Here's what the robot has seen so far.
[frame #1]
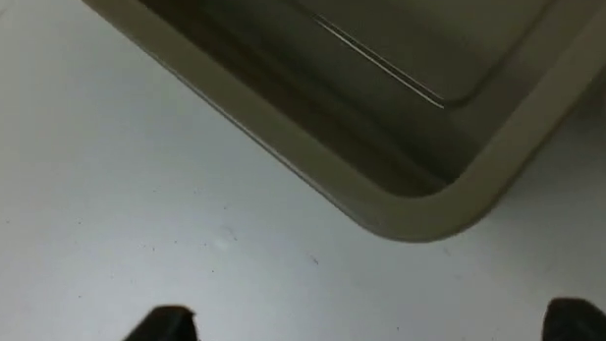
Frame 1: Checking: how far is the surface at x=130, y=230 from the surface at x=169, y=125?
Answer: 5.6 centimeters
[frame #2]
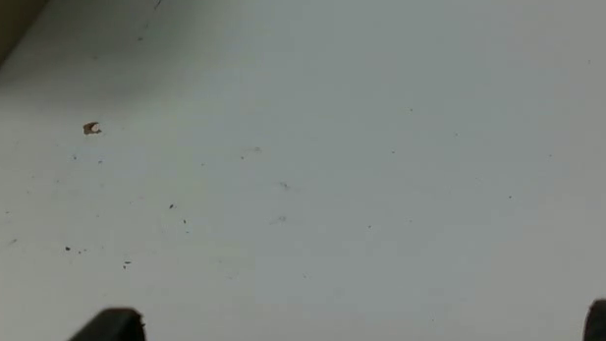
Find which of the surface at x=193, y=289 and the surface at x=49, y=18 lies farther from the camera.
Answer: the surface at x=49, y=18
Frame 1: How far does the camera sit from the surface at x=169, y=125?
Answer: 44.9 centimeters
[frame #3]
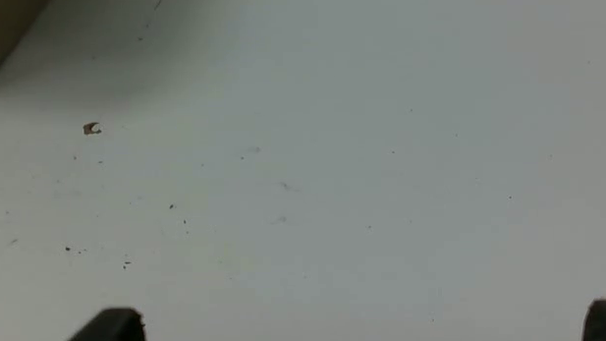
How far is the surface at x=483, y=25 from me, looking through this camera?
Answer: 51.0 centimeters
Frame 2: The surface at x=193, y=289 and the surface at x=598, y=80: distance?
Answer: 24.7 centimeters
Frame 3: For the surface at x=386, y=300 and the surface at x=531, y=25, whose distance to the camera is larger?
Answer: the surface at x=531, y=25
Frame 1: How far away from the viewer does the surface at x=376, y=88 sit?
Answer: 41.2 centimeters
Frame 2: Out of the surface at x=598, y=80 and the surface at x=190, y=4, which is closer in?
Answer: the surface at x=598, y=80
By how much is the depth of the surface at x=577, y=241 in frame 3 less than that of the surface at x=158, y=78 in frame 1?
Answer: 9.8 centimeters
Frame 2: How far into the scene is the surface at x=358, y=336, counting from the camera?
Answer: 32.5 centimeters
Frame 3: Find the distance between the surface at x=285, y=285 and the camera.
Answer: 34.5 centimeters
